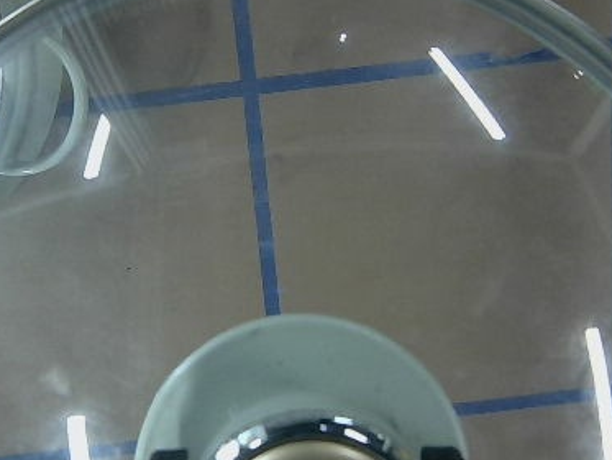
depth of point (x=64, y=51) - 21.2 centimeters.
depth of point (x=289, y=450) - 13.9 centimeters.
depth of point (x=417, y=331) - 51.6 centimeters.
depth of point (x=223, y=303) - 49.9 centimeters.
